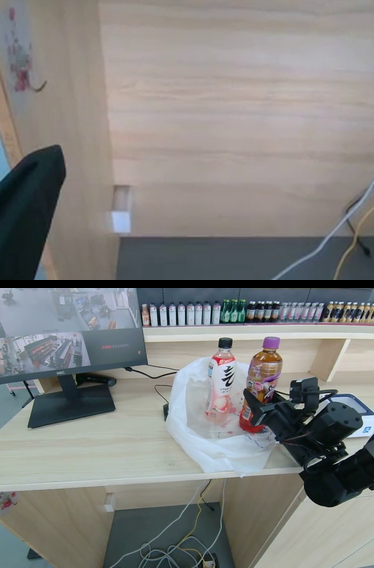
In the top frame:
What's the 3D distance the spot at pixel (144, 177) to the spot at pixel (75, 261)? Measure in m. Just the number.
0.469
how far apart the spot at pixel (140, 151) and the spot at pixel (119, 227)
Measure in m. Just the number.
0.185
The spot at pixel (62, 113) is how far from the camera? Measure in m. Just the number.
0.549
